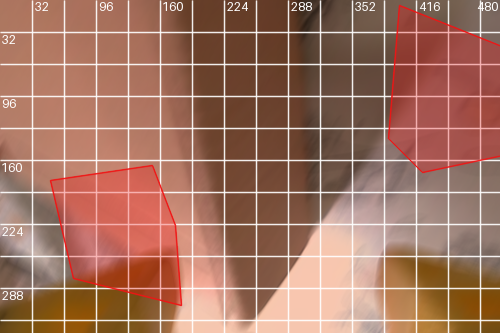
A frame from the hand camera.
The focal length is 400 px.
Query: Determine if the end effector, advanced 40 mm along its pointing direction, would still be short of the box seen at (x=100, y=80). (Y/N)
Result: N
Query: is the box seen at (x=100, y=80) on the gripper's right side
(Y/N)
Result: N
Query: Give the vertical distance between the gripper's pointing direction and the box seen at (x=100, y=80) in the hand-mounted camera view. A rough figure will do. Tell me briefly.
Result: Nudge it 41 mm up.
